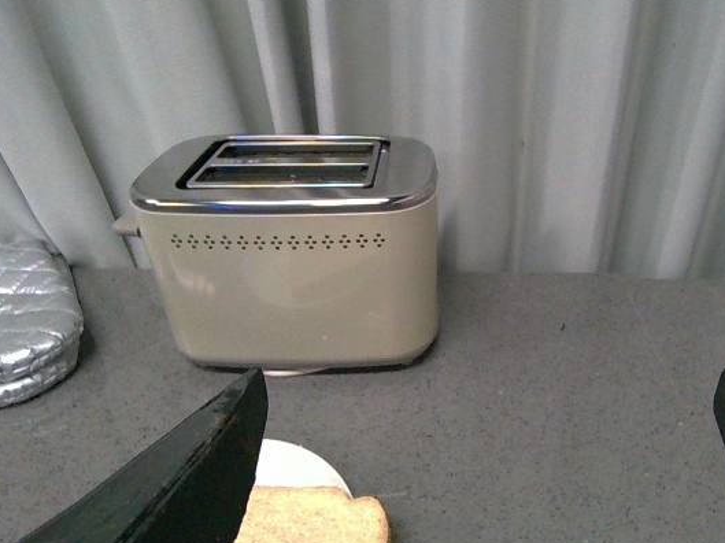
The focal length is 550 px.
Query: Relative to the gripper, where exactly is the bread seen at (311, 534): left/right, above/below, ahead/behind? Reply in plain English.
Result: That's 8.8 cm to the left, 25.7 cm down and 13.7 cm forward.
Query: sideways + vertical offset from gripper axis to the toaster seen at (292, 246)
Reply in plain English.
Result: The sideways and vertical offset from the gripper's axis to the toaster seen at (292, 246) is 12.2 cm to the left and 13.6 cm down.
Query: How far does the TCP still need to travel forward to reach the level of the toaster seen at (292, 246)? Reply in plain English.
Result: 30.2 cm.
